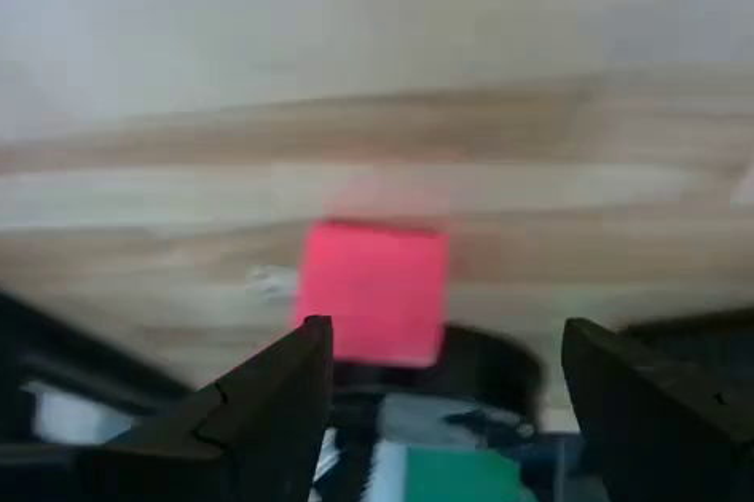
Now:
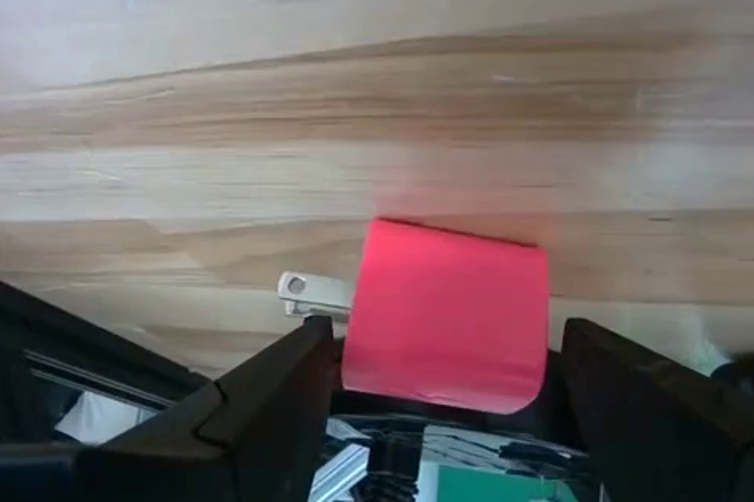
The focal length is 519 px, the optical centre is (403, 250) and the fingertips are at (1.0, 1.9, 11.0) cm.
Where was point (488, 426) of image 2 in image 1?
[426, 392]
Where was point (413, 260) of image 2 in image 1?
[347, 251]
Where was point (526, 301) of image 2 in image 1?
[430, 279]
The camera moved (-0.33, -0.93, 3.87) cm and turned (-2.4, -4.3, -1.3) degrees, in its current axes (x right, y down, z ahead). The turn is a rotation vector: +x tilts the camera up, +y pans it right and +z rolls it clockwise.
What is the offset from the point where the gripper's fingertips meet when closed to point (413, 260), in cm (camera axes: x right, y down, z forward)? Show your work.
Match in image 1: (347, 251)
Lens distortion: small
With the camera's turn undone = (347, 251) rotated by (2.4, 4.3, 1.3) degrees = (386, 228)
Disparity in y = 228 − 260 = -32 px
Pixels from centre = 228 − 250 = -22 px
Depth = (focal length × move down − pixels from centre × move ahead) / disparity = (519 × (-0.93) − (-22) × 3.87) / (-32) = (-482.67 − (-85.14)) / (-32) = -397.53 / (-32) = 12.4 cm
Right of the camera = (x − centre x) × depth / focal length = (413 − 403) × 12.4 / 519 = 0.2 cm
Down from the camera = (y − centre y) × depth / focal length = (260 − 250) × 12.4 / 519 = 0.2 cm
Offset = (right, down, depth) − fingertips = (0.2, 0.2, 12.4) − (1.0, 1.9, 11.0) = (-0.8, -1.7, 1.4) cm
Between the fingers? no
